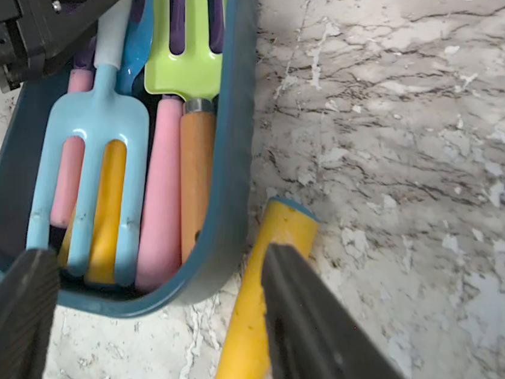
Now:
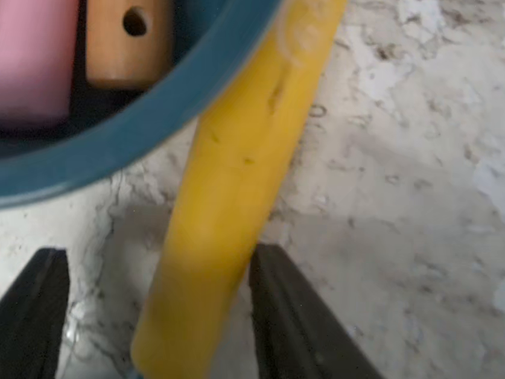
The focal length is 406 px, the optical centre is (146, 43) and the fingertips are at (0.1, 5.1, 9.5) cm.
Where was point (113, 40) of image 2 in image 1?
[190, 244]
